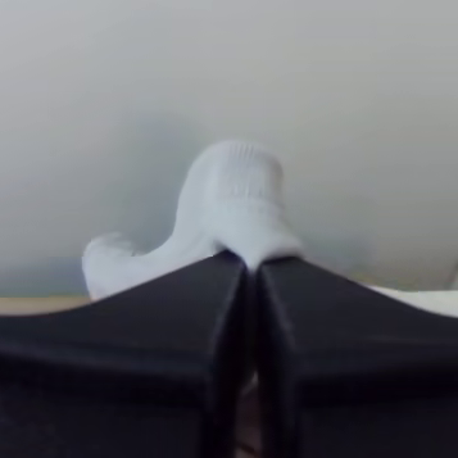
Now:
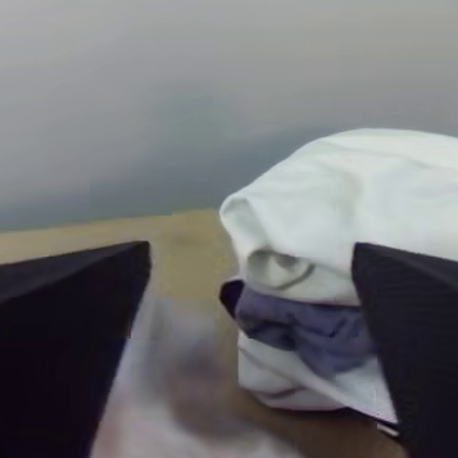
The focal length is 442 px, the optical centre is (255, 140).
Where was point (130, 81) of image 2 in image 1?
[108, 200]
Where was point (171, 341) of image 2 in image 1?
hidden
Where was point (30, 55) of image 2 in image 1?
[32, 174]
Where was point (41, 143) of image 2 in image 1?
[37, 236]
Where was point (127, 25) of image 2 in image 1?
[108, 160]
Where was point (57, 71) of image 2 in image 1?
[53, 187]
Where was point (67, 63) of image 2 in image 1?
[61, 183]
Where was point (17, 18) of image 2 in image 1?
[24, 146]
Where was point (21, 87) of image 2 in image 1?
[24, 196]
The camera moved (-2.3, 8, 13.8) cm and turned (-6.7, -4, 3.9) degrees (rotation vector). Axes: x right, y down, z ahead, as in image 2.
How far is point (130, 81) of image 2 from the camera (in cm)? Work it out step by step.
In image 1: (108, 200)
Lens distortion: too large to triangulate
Depth by eye ≈ 40.9 cm
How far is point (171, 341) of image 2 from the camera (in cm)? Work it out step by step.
In image 1: hidden, so can't triangulate
Depth by eye ≈ 31.1 cm
